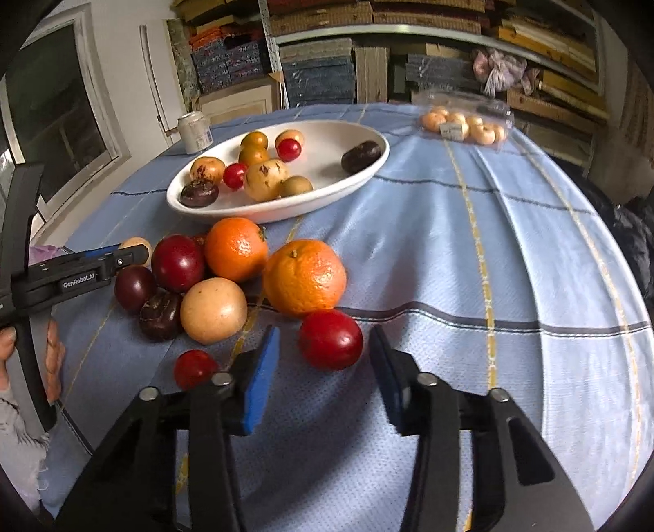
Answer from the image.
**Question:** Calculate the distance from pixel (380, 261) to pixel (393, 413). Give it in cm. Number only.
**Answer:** 11.8

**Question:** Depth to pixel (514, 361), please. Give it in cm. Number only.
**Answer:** 10.8

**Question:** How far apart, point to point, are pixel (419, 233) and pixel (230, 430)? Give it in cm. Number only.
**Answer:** 18.2

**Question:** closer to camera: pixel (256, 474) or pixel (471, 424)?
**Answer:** pixel (471, 424)

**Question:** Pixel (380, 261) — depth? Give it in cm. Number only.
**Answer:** 17.5

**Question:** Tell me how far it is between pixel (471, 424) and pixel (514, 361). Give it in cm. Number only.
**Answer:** 8.0

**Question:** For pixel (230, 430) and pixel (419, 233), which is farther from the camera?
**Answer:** pixel (419, 233)

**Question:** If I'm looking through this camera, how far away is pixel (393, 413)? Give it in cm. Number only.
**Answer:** 7.1

